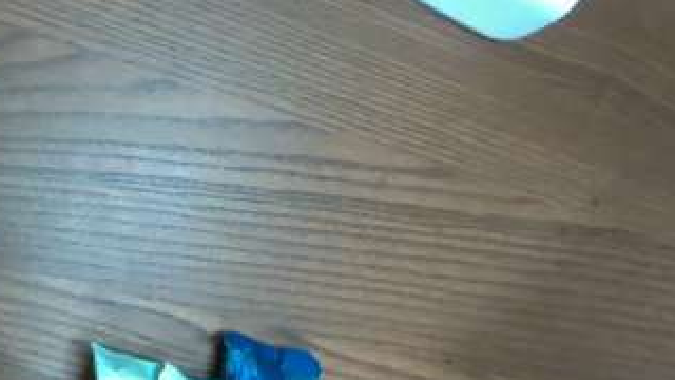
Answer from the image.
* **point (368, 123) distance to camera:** 16.9 inches
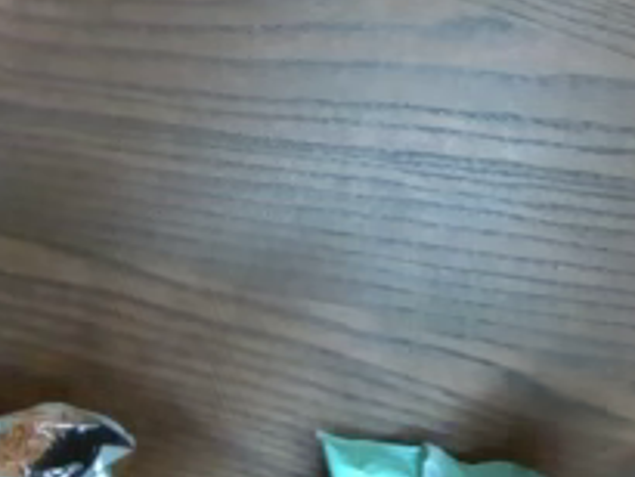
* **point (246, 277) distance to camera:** 14.3 inches
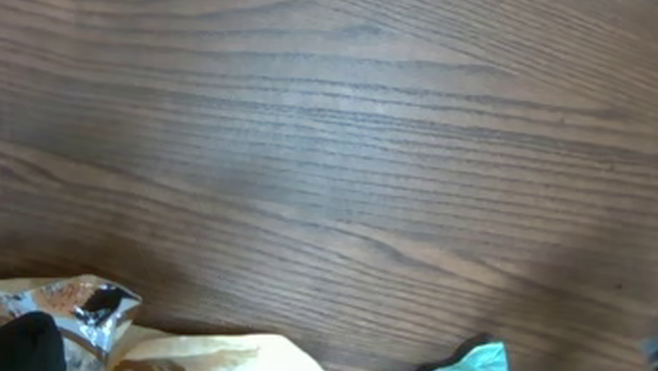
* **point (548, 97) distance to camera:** 15.7 inches
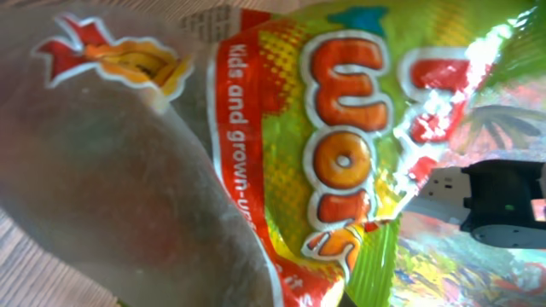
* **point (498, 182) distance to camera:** 12.3 inches
